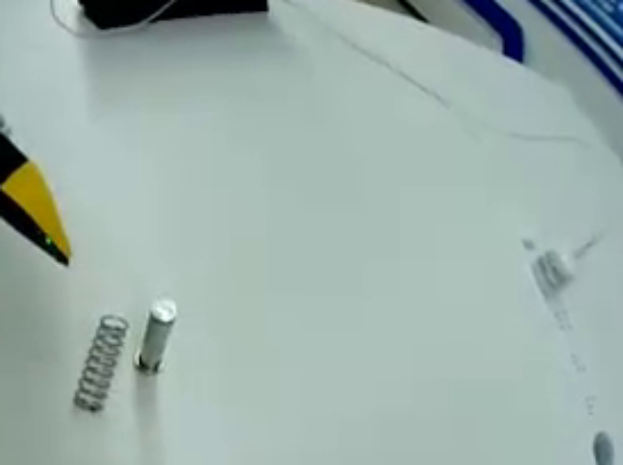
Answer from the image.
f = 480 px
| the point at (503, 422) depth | 31.4 cm |
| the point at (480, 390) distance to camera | 32.2 cm |
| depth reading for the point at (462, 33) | 279.2 cm |
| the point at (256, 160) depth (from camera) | 37.3 cm |
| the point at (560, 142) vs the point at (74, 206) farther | The point at (560, 142) |
